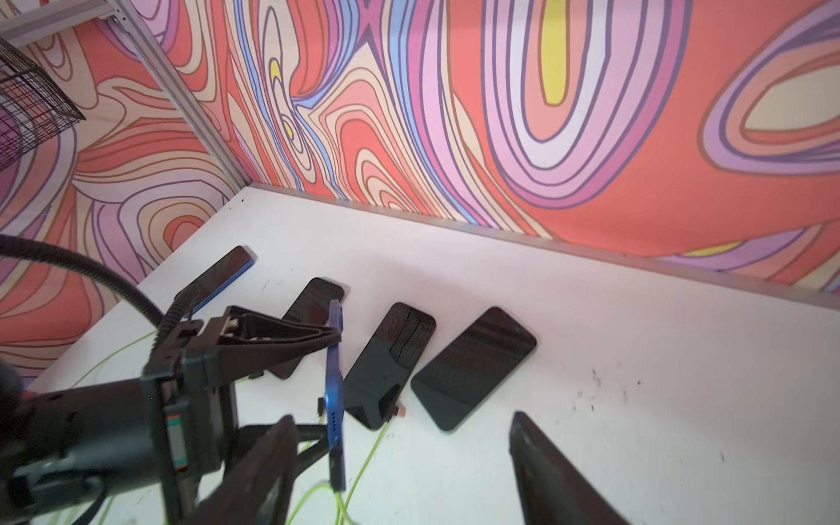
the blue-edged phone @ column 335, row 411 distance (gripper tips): 7.8 centimeters
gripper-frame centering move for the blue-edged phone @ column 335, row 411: left 3.9 centimeters, down 5.0 centimeters
